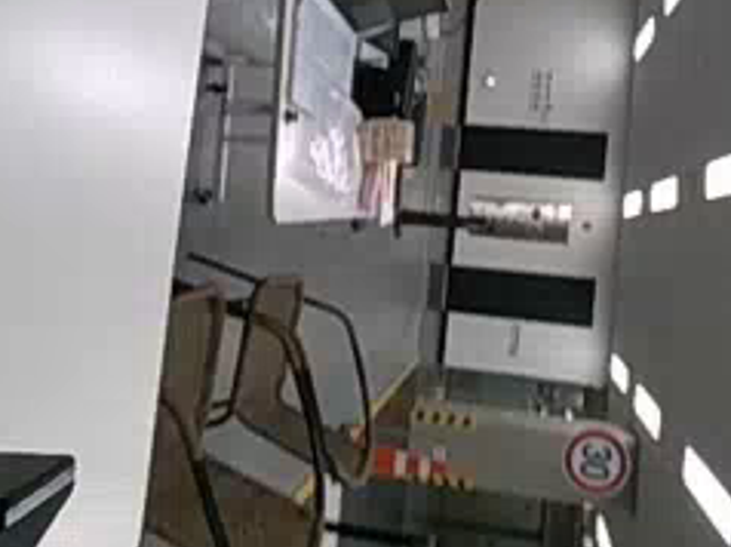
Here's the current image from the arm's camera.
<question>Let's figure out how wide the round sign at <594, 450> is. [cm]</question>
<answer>43.0 cm</answer>
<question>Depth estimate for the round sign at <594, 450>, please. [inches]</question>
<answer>177.1 in</answer>
